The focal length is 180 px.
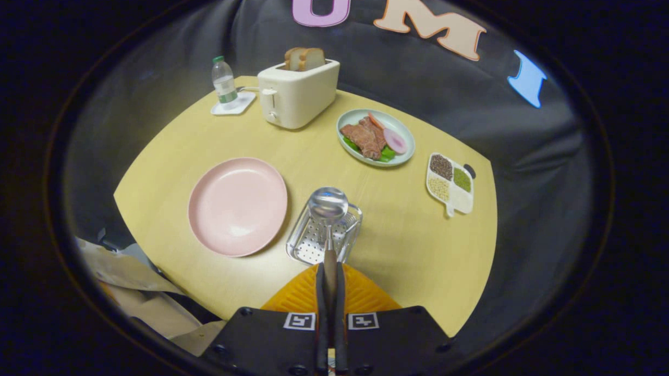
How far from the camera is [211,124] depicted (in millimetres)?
417

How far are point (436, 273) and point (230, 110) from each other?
752 mm

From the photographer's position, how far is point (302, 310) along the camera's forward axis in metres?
0.071

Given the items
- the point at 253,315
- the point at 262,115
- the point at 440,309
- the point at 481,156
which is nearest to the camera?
the point at 253,315

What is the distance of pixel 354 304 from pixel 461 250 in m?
0.394

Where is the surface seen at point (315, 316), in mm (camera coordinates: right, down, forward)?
(-9, 69, 62)

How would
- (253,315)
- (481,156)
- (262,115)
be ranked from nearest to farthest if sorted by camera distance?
(253,315)
(262,115)
(481,156)

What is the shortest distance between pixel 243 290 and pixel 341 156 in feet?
1.253

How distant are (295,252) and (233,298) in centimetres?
17.0

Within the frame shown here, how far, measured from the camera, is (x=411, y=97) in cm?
52.2

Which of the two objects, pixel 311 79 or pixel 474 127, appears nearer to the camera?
pixel 311 79

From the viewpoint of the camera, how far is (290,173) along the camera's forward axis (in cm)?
36.9

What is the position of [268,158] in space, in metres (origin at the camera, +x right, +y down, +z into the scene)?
(-0.150, -0.078, 0.382)

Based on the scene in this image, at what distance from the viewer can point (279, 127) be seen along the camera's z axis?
1.398 ft

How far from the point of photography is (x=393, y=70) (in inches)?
17.98

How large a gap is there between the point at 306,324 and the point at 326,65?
19.61 inches

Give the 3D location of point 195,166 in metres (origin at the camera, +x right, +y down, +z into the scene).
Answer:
(-0.351, -0.068, 0.348)

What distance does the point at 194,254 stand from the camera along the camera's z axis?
9.90 inches

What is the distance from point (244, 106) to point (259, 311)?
581 millimetres

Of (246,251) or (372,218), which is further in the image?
(372,218)

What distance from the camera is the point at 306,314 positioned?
6.3 centimetres

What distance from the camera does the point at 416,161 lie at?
0.422 meters
